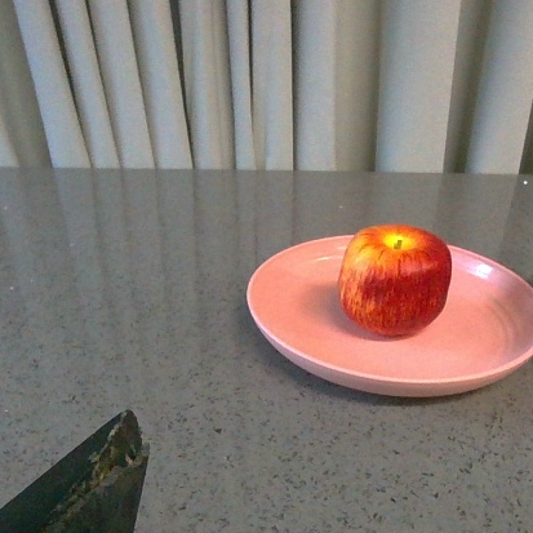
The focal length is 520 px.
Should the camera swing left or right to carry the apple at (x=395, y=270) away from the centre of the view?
left
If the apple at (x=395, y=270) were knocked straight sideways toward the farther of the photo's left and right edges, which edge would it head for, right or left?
left
